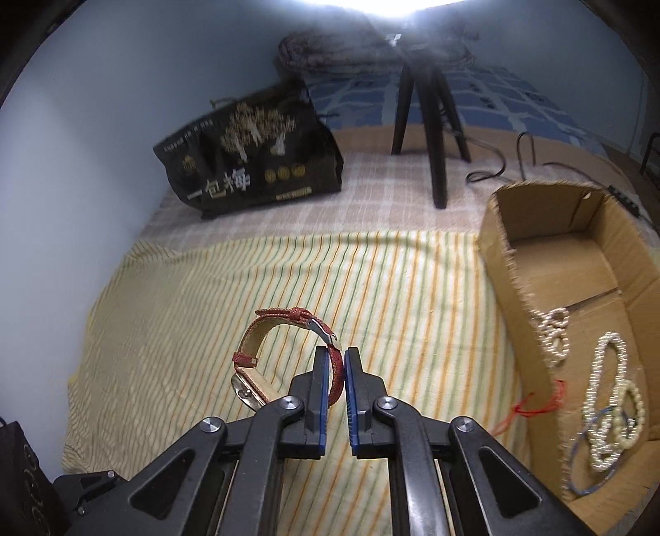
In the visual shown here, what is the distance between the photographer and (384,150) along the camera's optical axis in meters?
0.331

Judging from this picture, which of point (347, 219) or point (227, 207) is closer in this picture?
point (347, 219)

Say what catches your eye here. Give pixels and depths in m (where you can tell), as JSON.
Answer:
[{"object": "open cardboard box", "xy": [515, 264]}, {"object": "dark tripod", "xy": [429, 120], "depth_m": 0.203}, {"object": "wristwatch", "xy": [280, 351], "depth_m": 0.206}, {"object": "red thread", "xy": [533, 412]}, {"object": "black snack bag", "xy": [251, 164], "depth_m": 0.277}]

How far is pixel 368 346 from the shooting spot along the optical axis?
0.619 feet

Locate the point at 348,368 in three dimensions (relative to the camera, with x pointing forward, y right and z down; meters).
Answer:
(0.103, 0.007, 0.034)

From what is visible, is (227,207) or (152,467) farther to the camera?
(227,207)

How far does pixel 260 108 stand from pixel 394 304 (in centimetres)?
24.4

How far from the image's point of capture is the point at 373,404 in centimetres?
7.9

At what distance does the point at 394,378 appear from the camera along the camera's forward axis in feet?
0.559

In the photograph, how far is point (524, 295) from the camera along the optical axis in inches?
4.41

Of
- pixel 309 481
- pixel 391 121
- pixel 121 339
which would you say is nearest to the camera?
pixel 309 481

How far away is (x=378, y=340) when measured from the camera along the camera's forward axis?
7.45 inches

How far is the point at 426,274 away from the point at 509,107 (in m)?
0.595

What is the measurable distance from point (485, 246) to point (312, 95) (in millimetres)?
808

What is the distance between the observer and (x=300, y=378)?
9.9 cm

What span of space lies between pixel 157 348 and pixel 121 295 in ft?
0.566

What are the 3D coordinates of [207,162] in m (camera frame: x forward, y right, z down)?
(0.276, -0.163, -0.162)

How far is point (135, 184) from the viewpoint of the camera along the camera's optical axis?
388mm
